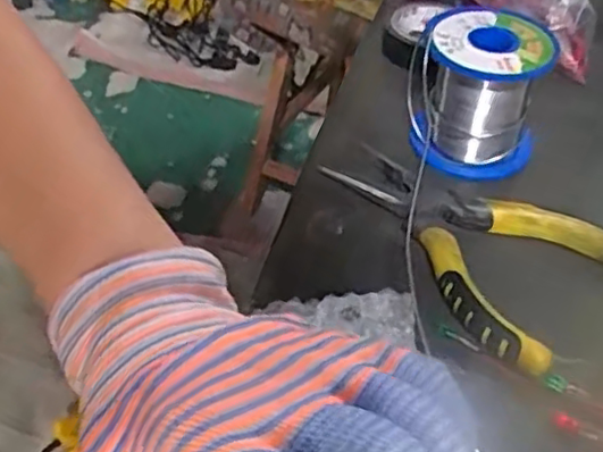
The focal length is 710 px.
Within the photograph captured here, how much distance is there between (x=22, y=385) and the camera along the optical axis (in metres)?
1.177

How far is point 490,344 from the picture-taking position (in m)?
0.281

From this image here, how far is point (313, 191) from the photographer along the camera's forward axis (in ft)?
1.181

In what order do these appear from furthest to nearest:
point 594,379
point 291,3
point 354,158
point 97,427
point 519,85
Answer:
point 291,3 → point 354,158 → point 519,85 → point 594,379 → point 97,427

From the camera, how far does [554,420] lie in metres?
0.256

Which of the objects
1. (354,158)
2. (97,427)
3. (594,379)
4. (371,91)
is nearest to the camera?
(97,427)

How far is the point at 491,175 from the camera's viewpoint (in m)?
0.371

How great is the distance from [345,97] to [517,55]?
11.5 centimetres

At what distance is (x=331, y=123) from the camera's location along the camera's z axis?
406 mm

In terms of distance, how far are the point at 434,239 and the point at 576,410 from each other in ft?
0.318

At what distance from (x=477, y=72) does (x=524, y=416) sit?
160mm

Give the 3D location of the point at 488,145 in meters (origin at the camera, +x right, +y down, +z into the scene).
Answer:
(0.096, -0.041, 0.361)

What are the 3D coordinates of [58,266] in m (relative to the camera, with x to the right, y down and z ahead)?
(-0.083, 0.014, 0.256)

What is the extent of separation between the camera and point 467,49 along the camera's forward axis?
1.119 feet

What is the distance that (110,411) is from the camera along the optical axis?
212 mm

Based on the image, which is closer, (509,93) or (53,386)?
(509,93)

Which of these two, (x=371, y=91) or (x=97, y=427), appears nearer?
(x=97, y=427)

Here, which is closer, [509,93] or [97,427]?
[97,427]

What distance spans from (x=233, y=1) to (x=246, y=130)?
2.046 ft

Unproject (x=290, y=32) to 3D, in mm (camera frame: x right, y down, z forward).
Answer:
(-15, -296, 1119)

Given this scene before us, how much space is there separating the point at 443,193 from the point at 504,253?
42mm

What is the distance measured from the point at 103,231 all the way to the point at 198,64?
178.7 centimetres

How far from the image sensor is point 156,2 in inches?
82.64
